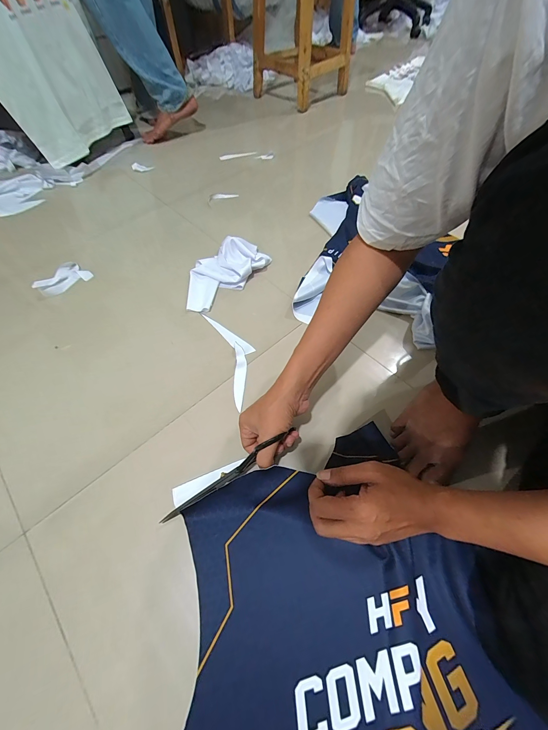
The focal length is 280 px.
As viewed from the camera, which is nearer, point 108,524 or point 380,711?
point 380,711

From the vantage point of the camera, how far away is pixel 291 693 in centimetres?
31.8

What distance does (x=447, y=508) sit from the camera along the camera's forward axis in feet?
0.99

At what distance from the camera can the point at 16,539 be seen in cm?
39.6

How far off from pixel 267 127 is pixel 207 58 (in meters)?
0.70

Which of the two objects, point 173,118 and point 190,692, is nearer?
point 190,692

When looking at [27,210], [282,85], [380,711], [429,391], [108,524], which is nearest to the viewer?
[380,711]

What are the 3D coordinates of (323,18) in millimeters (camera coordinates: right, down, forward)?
(300, -2109, 1731)

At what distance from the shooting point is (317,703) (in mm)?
312

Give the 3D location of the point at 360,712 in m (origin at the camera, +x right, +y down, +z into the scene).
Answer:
(0.094, 0.378, 0.310)

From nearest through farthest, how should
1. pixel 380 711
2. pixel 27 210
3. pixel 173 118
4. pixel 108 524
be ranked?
pixel 380 711 → pixel 108 524 → pixel 27 210 → pixel 173 118

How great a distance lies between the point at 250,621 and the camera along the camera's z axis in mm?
351

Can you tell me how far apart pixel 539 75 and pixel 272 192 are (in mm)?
1195

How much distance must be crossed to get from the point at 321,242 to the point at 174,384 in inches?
60.24

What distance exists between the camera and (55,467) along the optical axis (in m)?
0.45

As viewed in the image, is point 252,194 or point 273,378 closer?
point 273,378

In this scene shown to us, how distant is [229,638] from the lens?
0.34 m

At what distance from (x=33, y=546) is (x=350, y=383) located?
53.6cm

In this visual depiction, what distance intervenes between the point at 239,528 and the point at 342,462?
183 mm

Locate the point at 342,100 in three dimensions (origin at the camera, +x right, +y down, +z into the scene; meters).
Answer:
(0.303, -1.181, 1.268)

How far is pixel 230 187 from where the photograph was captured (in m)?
0.98

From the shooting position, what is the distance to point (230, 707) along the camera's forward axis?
0.31 metres

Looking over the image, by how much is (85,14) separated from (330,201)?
0.80 meters
